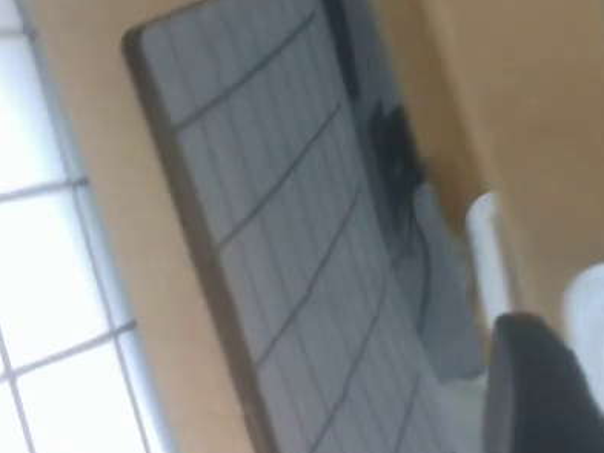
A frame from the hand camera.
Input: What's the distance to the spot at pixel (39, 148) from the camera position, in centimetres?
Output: 28 cm.
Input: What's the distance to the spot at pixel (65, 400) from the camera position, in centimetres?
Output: 27 cm.
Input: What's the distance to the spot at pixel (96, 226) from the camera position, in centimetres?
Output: 29 cm.
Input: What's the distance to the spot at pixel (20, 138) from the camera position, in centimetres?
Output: 28 cm.
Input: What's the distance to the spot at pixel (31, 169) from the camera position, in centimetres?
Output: 28 cm.
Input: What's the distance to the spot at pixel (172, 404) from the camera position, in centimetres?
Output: 29 cm.
